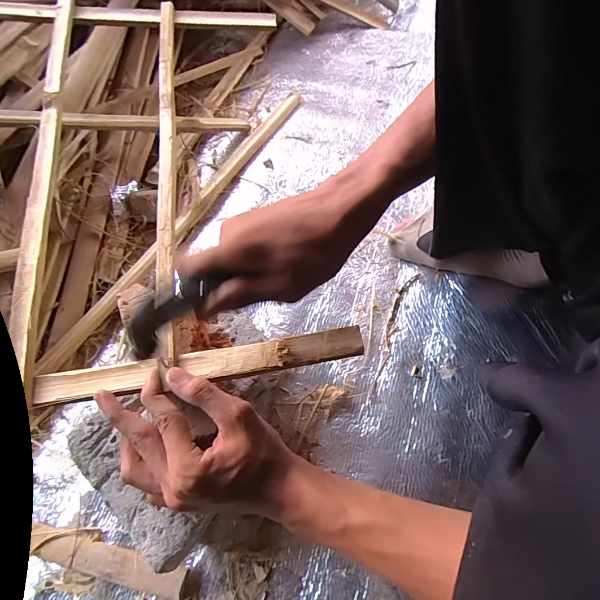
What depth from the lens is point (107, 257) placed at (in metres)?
0.502

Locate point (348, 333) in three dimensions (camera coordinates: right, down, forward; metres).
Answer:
(0.042, 0.029, 0.308)

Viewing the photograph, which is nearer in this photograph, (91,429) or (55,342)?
(91,429)

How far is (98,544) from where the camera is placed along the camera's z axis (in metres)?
0.369

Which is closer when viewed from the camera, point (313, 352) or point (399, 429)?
point (313, 352)

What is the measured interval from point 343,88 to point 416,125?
379mm

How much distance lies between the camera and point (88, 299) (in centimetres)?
49.4

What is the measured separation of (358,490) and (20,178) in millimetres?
514

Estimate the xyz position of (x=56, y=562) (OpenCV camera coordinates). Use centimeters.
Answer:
(-25.3, 27.2, 36.8)

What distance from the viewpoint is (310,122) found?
1.878ft

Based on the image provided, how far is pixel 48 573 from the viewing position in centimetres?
36.3

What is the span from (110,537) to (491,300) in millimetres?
517

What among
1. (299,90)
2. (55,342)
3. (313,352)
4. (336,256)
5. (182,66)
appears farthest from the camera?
(182,66)

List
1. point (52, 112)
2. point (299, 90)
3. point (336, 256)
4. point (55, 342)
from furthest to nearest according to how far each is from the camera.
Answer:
1. point (299, 90)
2. point (55, 342)
3. point (52, 112)
4. point (336, 256)

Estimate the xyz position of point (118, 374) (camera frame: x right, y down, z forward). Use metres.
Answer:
(-0.148, 0.061, 0.289)

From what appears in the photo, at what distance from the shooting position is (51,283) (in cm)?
49.1

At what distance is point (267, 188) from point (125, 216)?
216mm

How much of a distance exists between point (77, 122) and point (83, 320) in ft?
0.863

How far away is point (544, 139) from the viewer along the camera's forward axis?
0.595ft

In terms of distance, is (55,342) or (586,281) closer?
(586,281)

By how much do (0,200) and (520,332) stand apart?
2.137ft

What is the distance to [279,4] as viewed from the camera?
62.8cm

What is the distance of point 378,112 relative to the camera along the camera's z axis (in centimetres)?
57.9
